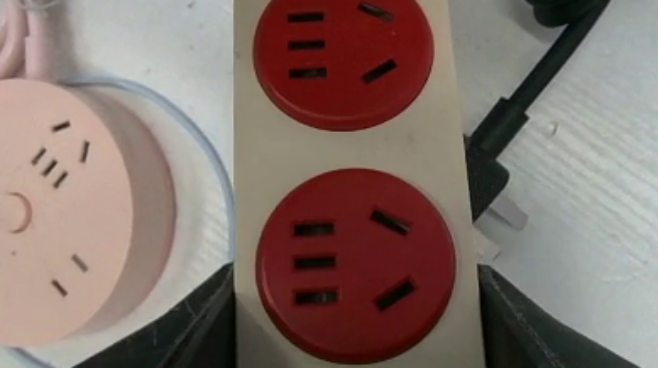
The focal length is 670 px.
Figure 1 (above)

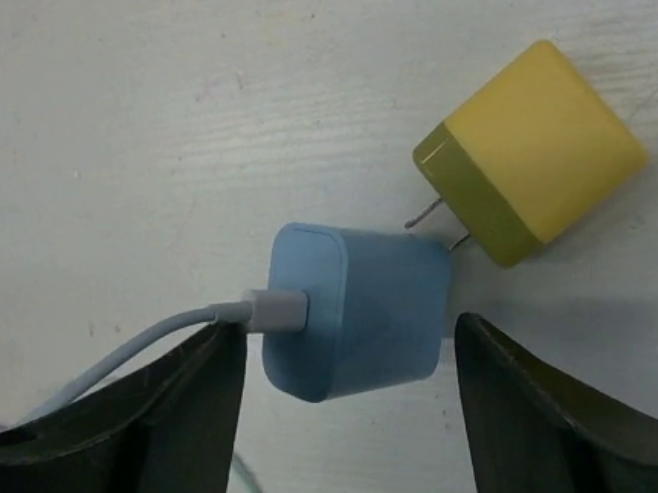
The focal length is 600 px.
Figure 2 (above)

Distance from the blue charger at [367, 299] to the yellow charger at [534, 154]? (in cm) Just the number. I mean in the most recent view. 5.4
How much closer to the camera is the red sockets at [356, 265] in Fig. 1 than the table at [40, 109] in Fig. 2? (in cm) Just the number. 13.0
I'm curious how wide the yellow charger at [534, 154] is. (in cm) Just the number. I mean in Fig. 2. 4.3
